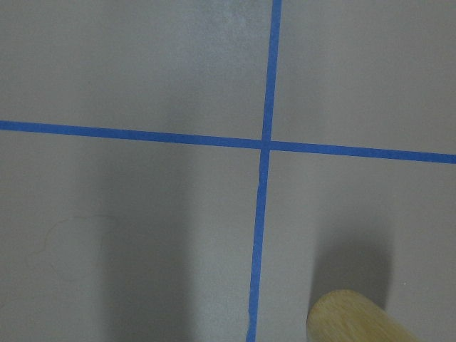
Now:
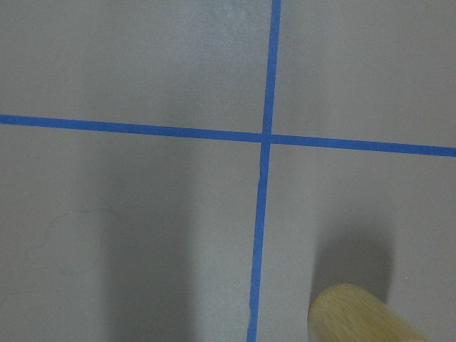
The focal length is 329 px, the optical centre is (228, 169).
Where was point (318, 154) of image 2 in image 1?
[318, 160]
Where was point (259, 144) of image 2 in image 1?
[259, 150]
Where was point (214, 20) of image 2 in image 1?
[214, 26]
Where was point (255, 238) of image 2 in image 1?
[254, 244]
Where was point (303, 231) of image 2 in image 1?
[302, 238]
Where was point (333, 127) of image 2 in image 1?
[333, 134]
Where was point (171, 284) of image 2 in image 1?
[170, 290]
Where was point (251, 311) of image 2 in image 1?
[251, 316]
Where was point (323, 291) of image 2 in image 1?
[322, 297]
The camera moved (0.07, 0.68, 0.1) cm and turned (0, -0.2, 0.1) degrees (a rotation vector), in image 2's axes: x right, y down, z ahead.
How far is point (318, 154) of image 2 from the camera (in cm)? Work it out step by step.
In image 1: (318, 160)
Lens distortion: small
Without the rotation = (318, 160) rotated by (0, 0.2, -0.1) degrees = (319, 160)
Disparity in y = 160 - 154 = 6 px, too small to triangulate
Depth by eye: about 35.6 cm
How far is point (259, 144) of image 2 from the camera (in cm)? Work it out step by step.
In image 1: (259, 150)
Lens distortion: small
Without the rotation = (259, 150) rotated by (0, 0.2, -0.1) degrees = (260, 150)
Disparity in y = 150 - 144 = 6 px, too small to triangulate
Depth by eye: about 35.6 cm
